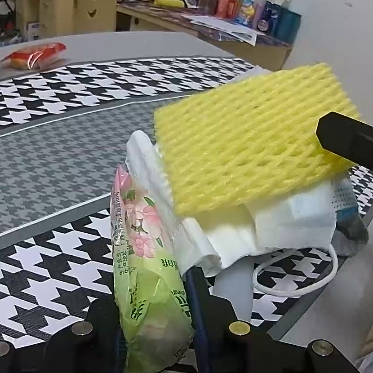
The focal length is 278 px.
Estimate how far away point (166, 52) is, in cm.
41.6
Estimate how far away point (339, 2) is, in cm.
67.0
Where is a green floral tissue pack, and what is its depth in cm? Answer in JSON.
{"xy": [145, 273], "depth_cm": 9.1}
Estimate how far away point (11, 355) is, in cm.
6.2
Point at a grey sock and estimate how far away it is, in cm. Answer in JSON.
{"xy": [353, 232], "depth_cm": 17.5}
